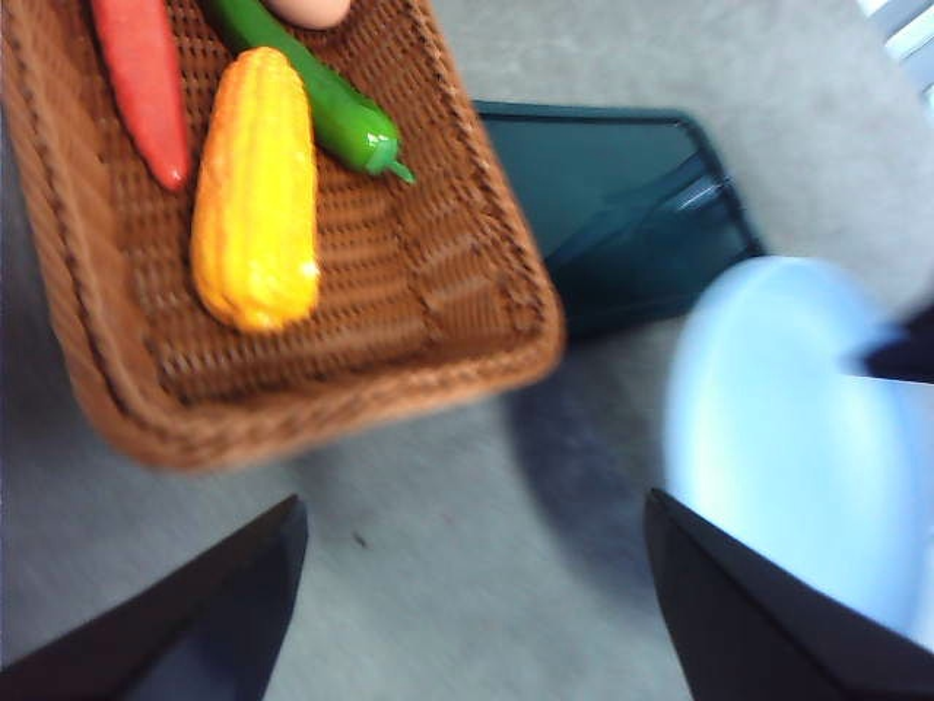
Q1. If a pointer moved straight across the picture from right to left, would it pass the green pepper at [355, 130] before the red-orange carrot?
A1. yes

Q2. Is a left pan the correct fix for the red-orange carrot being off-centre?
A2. yes

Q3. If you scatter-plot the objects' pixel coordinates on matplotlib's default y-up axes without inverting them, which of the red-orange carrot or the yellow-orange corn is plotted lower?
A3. the red-orange carrot

